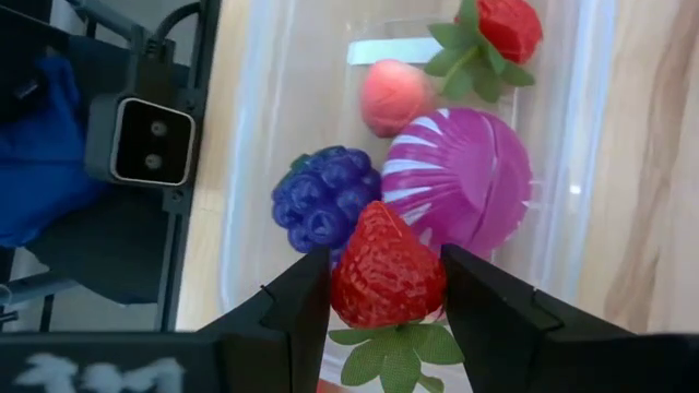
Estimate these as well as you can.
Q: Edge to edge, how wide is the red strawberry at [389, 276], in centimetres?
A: From the image, the width of the red strawberry at [389, 276] is estimated at 3 centimetres.
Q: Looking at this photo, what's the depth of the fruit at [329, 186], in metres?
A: From where the picture was taken, the fruit at [329, 186] is about 0.13 metres away.
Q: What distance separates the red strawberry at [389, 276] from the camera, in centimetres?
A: The estimated depth of the red strawberry at [389, 276] from the camera is 9 centimetres.
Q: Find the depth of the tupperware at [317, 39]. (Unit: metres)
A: The range from the camera to the tupperware at [317, 39] is 0.19 metres.
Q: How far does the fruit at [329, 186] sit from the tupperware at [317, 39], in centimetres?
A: A string stretched from the tupperware at [317, 39] to the fruit at [329, 186] would measure 10 centimetres.
